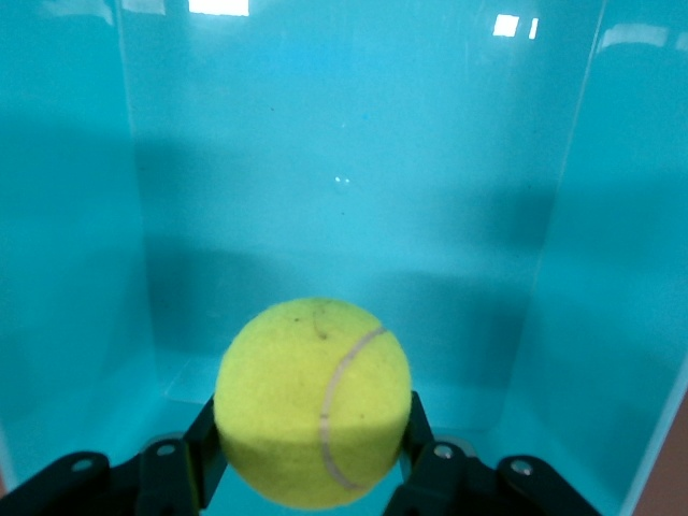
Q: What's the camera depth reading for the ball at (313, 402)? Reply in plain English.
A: I'd estimate 11.9 centimeters.
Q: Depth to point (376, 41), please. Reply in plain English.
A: Roughly 19.0 centimeters.
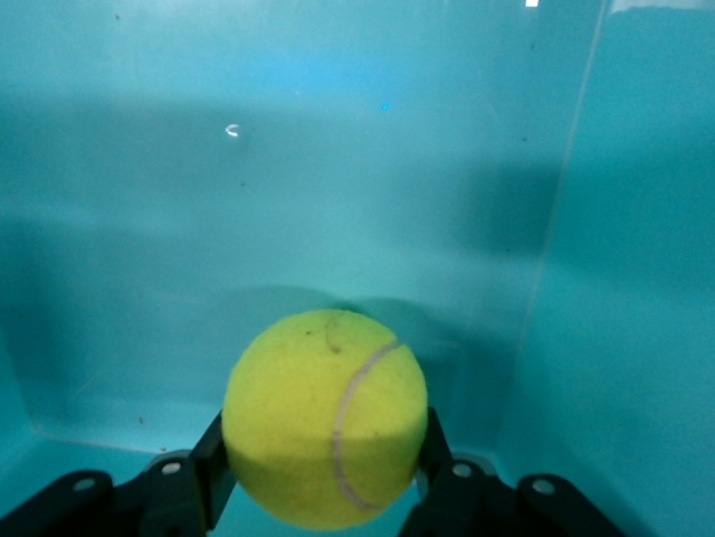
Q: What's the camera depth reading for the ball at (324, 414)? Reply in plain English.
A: I'd estimate 11.9 centimeters.
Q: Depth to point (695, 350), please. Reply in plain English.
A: Roughly 8.7 centimeters.
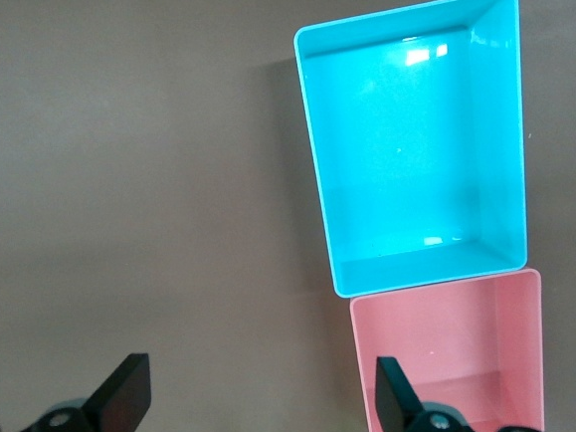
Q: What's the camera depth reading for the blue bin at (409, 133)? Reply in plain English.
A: I'd estimate 53.2 centimeters.
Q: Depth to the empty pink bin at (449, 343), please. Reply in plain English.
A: Roughly 59.8 centimeters.
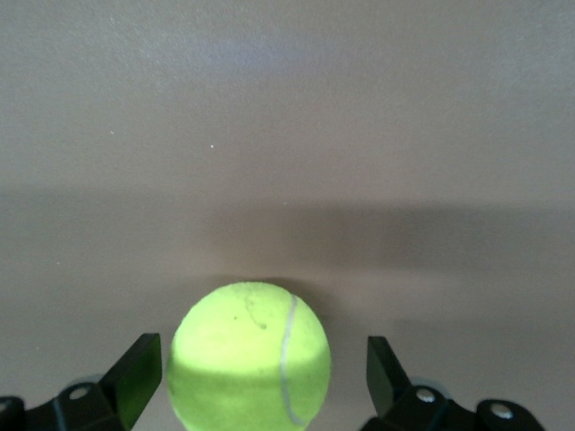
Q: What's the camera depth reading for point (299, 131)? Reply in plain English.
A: I'd estimate 15.5 centimeters.
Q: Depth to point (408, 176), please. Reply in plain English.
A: Roughly 15.7 centimeters.
